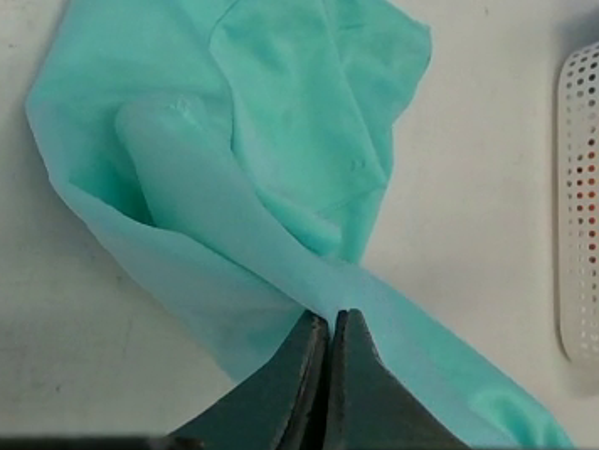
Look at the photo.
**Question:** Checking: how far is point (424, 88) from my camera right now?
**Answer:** about 464 millimeters

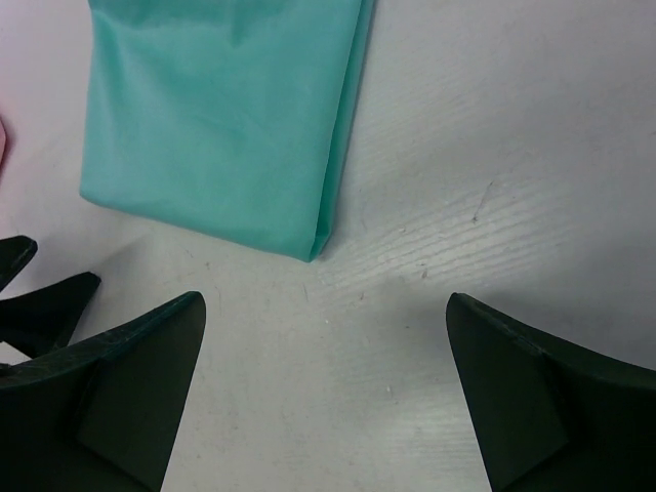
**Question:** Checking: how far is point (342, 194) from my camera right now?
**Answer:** about 225 millimeters

